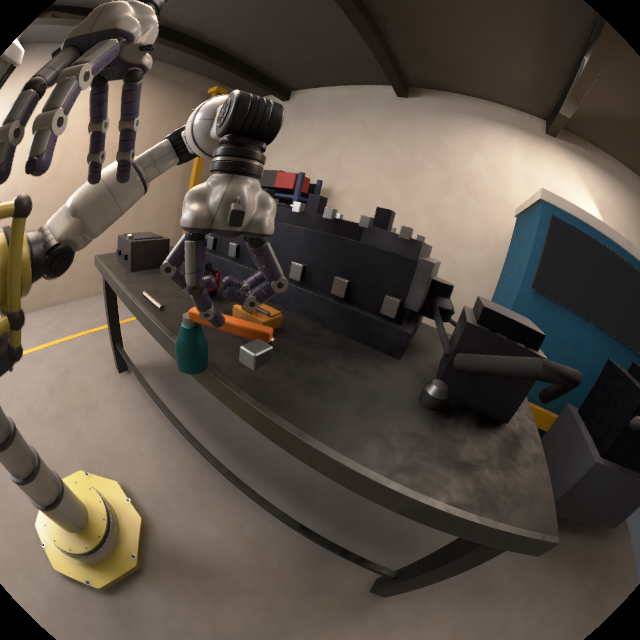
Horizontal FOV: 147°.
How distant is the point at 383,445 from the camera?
428 mm

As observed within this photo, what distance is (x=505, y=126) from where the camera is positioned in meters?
1.487

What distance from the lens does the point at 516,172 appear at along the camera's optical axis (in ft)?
5.285

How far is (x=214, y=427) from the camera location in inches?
50.95

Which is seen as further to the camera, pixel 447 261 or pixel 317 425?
pixel 447 261

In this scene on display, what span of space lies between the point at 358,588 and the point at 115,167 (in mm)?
1688

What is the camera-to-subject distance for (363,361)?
710mm

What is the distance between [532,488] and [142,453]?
5.192 feet

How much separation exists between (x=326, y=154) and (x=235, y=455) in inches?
123.48

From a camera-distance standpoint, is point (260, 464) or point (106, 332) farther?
point (106, 332)

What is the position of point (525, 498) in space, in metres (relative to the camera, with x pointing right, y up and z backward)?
(0.428, -0.372, -0.296)

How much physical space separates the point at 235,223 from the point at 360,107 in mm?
3140

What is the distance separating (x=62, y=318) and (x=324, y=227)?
9.398 ft

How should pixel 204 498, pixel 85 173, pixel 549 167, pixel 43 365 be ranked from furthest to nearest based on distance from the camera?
pixel 85 173 → pixel 549 167 → pixel 43 365 → pixel 204 498

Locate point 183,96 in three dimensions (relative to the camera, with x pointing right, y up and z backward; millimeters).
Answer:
(-1788, 2928, -1976)

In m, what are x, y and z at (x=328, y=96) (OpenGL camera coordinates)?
(0.110, 2.885, -2.313)

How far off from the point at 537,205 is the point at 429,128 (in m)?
1.536

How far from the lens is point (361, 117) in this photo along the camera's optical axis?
2.229 metres

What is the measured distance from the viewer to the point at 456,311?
2.318 m

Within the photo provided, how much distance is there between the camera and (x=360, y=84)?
6.767ft

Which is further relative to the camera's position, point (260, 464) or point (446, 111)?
point (446, 111)

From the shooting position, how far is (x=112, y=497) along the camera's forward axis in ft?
2.079

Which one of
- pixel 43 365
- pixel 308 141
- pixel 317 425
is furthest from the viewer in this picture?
pixel 308 141
